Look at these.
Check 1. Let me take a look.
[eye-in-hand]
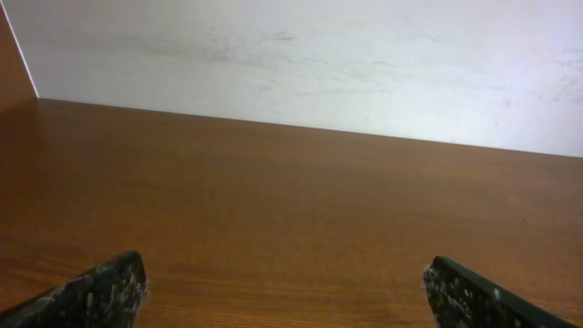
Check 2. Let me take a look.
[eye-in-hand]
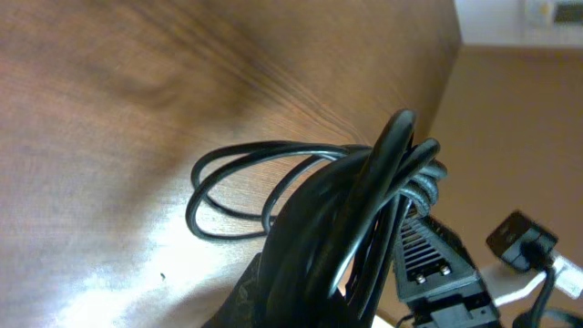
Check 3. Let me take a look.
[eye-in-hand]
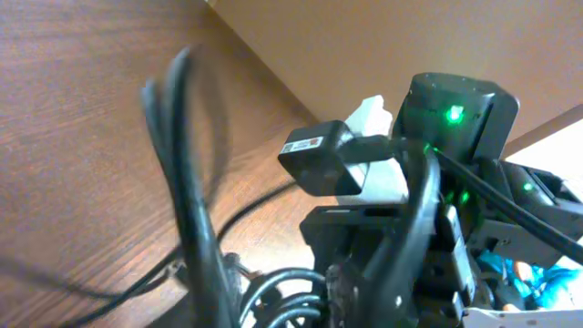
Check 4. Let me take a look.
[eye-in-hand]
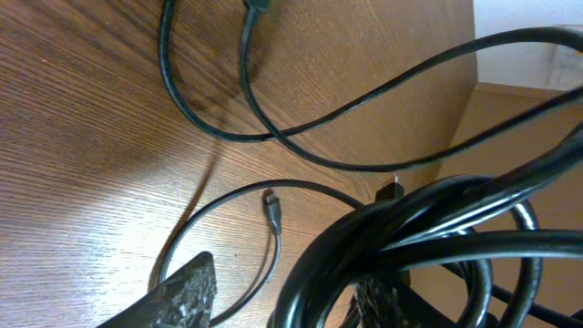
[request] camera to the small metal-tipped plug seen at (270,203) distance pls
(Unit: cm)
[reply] Roughly 28.4 cm
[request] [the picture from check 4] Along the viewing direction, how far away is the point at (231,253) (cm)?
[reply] Roughly 27.1 cm
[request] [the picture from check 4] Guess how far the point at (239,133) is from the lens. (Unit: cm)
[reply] Roughly 23.4 cm
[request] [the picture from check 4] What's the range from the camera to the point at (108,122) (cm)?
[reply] Roughly 16.2 cm
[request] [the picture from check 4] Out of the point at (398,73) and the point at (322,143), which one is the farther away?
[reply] The point at (398,73)
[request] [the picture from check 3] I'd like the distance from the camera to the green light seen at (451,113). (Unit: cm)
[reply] Roughly 19.6 cm
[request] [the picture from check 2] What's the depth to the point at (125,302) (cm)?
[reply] Roughly 27.6 cm
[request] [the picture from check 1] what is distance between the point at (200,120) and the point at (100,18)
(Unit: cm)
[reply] Roughly 25.3 cm
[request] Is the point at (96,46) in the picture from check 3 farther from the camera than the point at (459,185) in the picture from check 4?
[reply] Yes
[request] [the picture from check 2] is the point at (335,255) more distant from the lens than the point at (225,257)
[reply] No
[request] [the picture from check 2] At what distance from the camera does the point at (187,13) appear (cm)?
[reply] Roughly 24.1 cm
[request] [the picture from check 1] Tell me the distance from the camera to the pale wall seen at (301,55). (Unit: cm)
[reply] Roughly 55.5 cm
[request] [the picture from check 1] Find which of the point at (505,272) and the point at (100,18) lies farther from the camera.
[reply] The point at (100,18)
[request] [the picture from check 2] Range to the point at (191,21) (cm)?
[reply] Roughly 24.5 cm
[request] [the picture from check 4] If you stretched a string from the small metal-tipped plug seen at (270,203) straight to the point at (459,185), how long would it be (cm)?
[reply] Roughly 21.6 cm
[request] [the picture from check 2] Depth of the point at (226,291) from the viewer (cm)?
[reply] Roughly 38.7 cm
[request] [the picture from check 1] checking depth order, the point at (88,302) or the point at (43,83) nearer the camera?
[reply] The point at (88,302)
